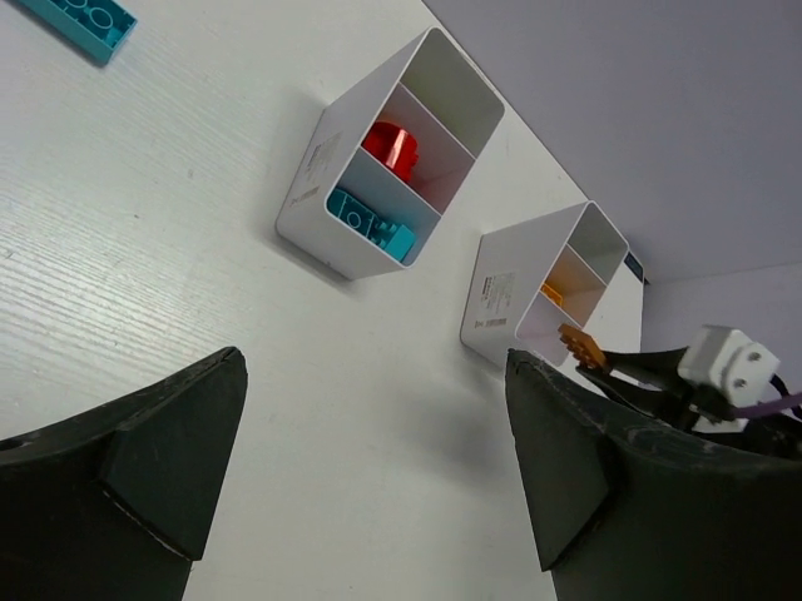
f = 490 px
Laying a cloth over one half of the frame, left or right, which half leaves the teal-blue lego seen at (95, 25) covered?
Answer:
left
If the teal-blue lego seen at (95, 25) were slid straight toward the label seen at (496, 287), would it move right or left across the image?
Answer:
right
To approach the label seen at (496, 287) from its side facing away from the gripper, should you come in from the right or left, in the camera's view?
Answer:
right
